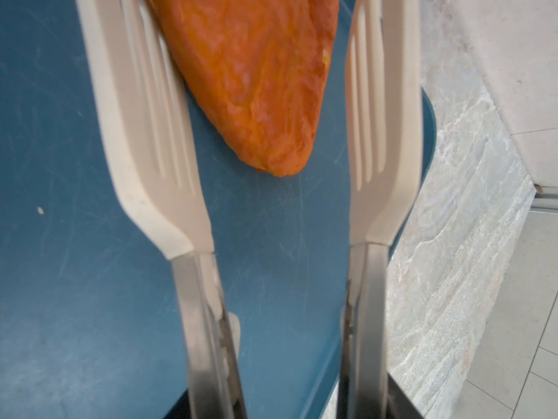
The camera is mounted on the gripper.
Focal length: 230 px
> In three-dimensional space, how far apart are the spot at pixel <251, 346> and the spot at pixel <100, 359> in centimeters? A rough figure will do.
8
> In three-dimensional space, how far apart are the spot at pixel <526, 378> and the spot at pixel <177, 14> in centimeters? A rough figure will do.
55
> In three-dimensional space, how far apart are the spot at pixel <42, 248> and the spot at pixel <525, 277> in centimeters? A rough figure will do.
58
> So how far away from us is the spot at pixel <42, 248> in this picture in centimeters? A rough figure will do.
10
> Which one's further back, the spot at pixel <374, 27> or the spot at pixel <526, 378>?
spot at pixel <526, 378>
> Depth-wise, which is further back, the spot at pixel <525, 277> or the spot at pixel <177, 14>?
spot at pixel <525, 277>
> What's the depth of the spot at pixel <100, 359> in this frame in centimeters? A rough figure will do.
11
> How far away does the spot at pixel <251, 346> sit from the point where this was shot in centimeters? A rough figure will do.
15
